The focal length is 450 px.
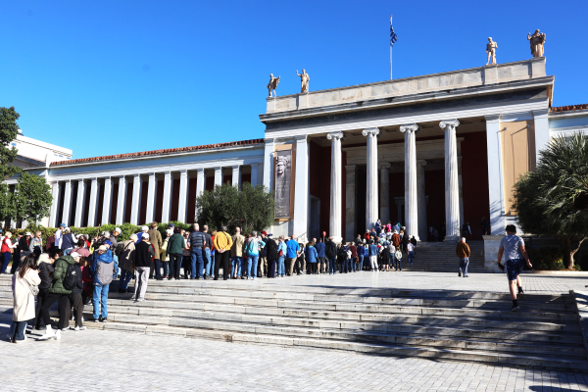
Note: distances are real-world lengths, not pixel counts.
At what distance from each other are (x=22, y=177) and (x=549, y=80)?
111ft

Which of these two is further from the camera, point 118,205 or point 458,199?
point 118,205

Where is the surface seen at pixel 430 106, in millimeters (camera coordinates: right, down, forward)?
(7420, -4867, 24547)

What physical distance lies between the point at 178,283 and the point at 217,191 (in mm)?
14545

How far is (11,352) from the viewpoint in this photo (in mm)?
6594

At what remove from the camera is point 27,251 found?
14648 millimetres

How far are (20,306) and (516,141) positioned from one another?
22.1 metres

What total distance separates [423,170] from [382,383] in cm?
2462

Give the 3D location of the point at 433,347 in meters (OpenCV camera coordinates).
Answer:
(2.08, 2.25, 6.72)

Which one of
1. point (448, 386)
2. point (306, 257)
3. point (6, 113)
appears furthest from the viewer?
point (6, 113)

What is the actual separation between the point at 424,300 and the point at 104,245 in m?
6.20

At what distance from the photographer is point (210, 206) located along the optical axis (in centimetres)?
2473

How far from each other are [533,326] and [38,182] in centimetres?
3461

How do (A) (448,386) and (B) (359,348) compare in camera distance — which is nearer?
(A) (448,386)

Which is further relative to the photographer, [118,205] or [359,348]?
[118,205]

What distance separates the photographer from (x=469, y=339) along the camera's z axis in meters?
6.85

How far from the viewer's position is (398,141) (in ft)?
95.5

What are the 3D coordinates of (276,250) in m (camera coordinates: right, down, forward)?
(-0.53, 1.68, 14.00)

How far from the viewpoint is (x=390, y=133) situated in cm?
2853

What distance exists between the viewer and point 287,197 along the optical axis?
27031 millimetres

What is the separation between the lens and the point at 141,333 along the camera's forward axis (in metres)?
8.47

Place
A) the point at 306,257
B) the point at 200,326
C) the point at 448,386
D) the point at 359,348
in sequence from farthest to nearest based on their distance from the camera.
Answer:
1. the point at 306,257
2. the point at 200,326
3. the point at 359,348
4. the point at 448,386

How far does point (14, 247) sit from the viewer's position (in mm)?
15422
